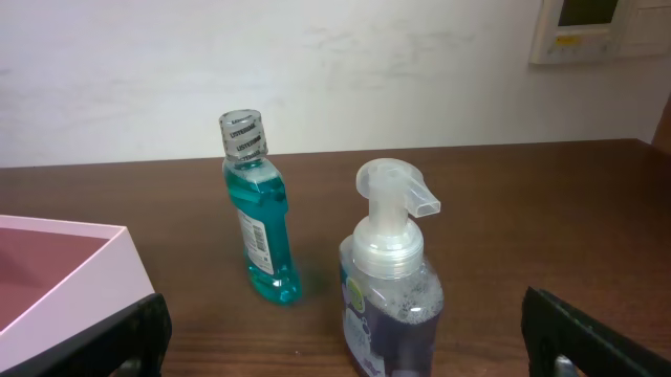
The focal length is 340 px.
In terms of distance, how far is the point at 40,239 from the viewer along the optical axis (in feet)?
0.986

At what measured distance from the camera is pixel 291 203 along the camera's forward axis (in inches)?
18.41

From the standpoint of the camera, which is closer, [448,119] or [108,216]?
[108,216]

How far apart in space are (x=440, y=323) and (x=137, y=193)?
1.524 ft

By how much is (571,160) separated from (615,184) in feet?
0.271

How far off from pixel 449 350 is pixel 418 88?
0.426 metres

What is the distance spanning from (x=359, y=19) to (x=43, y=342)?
51.9cm

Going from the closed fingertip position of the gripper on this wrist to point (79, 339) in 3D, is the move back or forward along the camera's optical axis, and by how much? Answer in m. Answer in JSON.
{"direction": "back", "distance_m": 0.028}

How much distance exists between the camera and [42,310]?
0.698ft

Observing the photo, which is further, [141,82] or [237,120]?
[141,82]

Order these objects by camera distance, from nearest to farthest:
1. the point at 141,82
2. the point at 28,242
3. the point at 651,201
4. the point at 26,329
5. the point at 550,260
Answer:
the point at 26,329, the point at 28,242, the point at 550,260, the point at 651,201, the point at 141,82

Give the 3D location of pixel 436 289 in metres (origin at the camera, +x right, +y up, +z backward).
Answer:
(0.059, -0.057, -0.191)

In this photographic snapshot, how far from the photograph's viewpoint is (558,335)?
0.078 metres

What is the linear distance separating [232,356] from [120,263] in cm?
11.7

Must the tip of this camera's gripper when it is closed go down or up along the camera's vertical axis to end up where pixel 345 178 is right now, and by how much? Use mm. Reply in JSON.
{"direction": "up", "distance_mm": 49}

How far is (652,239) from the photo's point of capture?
0.371 m

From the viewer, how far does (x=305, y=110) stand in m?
0.589

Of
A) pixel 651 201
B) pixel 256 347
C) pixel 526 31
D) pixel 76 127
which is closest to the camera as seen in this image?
pixel 256 347

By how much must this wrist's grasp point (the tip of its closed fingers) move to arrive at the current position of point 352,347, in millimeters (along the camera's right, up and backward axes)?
(14, -77, -142)

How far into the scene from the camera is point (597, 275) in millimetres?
327

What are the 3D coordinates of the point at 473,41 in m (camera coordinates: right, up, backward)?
(0.222, 0.230, -0.531)

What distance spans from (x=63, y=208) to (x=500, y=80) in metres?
0.705

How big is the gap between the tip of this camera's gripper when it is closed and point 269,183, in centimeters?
16.8

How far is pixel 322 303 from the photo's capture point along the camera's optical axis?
314 mm

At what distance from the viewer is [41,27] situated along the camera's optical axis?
1.713ft

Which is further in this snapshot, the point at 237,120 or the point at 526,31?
the point at 526,31

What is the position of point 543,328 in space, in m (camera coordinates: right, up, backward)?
(0.052, -0.035, -0.083)
